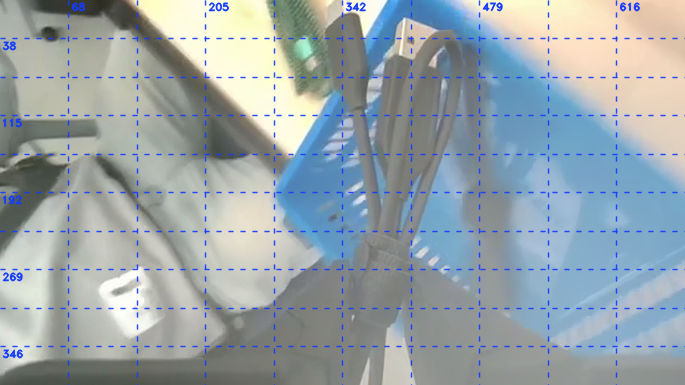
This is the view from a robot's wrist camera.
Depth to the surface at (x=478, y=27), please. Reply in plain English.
Around 5.2 inches.
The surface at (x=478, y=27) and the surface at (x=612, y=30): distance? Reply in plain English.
The distance is about 2.4 inches.
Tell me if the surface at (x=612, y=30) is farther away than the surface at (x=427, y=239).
no
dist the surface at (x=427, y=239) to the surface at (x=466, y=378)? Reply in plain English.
It's about 6.1 inches.
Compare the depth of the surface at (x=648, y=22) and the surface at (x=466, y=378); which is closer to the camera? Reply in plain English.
The surface at (x=466, y=378), I think.
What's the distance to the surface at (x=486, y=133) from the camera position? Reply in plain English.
I'd estimate 7.4 inches.
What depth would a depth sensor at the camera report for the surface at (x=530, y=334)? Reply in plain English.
Looks like 2.6 inches.
